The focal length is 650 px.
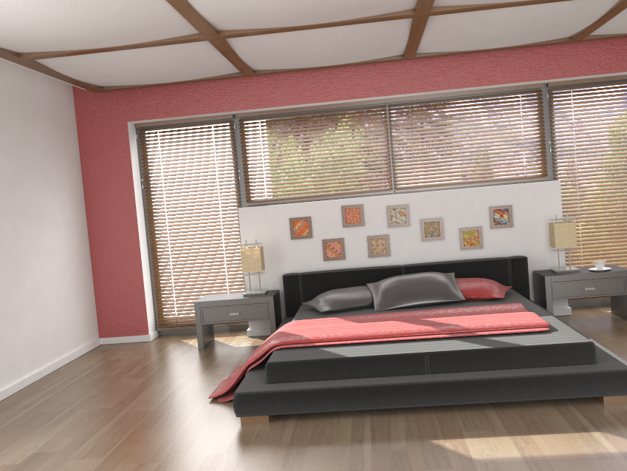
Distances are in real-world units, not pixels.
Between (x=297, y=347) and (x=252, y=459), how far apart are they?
1.02 m

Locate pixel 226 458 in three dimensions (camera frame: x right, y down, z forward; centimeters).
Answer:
(-43, 109, 320)

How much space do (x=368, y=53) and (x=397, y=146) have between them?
1.18m

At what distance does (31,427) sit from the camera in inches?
156

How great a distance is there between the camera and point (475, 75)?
232 inches

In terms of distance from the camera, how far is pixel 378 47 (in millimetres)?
5062

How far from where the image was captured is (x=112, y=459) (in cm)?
331

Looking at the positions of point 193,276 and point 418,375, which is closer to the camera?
point 418,375

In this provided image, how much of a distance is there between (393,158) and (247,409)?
3.26 meters

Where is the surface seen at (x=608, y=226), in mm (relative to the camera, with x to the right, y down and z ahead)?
(2727, -82, 6062)

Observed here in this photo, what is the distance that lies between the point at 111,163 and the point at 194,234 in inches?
40.5

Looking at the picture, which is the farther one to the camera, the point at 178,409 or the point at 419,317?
the point at 419,317

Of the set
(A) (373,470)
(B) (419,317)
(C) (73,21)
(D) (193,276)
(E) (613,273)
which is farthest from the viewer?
(D) (193,276)

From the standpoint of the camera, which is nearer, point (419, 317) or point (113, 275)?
point (419, 317)

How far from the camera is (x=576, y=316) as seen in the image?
228 inches

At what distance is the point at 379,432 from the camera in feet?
11.0

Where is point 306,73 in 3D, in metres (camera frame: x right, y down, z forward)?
(-0.06, -1.49, 6.03)

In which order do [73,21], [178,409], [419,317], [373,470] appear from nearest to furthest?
[373,470] → [73,21] → [178,409] → [419,317]

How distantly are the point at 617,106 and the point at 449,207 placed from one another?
180 cm

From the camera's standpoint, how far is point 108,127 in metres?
6.21

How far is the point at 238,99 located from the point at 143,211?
146 cm

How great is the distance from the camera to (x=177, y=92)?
6135 mm

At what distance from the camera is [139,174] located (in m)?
6.42
